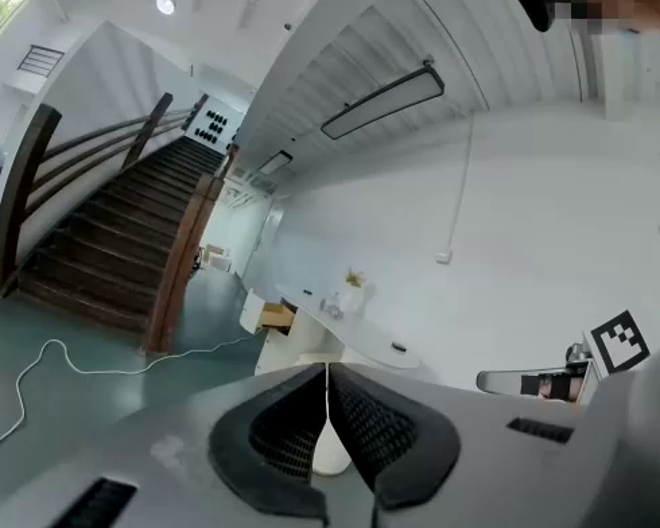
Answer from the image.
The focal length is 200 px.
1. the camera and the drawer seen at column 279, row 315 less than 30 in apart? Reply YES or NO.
NO
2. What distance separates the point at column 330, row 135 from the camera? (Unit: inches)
70.3 in
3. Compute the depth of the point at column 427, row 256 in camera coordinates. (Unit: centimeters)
126.5 cm
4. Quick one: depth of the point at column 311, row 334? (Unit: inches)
54.6 in
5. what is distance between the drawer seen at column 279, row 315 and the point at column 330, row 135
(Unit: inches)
67.1 in
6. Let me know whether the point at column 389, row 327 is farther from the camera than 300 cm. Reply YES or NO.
NO
